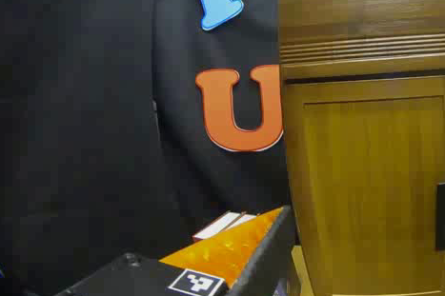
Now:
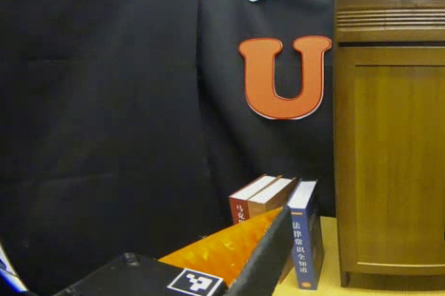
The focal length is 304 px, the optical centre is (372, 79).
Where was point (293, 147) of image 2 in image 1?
[258, 179]
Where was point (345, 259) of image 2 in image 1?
[318, 292]
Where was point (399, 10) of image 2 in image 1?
[347, 40]
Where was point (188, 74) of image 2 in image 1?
[147, 108]
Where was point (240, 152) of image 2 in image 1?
[205, 186]
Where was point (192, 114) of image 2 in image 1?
[154, 149]
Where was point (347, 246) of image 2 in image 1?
[318, 281]
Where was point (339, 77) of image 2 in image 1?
[288, 115]
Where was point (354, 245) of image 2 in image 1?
[325, 279]
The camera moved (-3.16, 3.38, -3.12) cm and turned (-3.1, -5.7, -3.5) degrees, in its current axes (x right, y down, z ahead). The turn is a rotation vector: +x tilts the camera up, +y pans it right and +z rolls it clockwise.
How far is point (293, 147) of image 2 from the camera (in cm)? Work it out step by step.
Same point in image 1: (258, 179)
Lens distortion: too large to triangulate
Depth ≈ 93.6 cm
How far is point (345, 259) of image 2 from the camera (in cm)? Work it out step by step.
Same point in image 1: (318, 292)
Lens distortion: too large to triangulate
Depth ≈ 50.3 cm
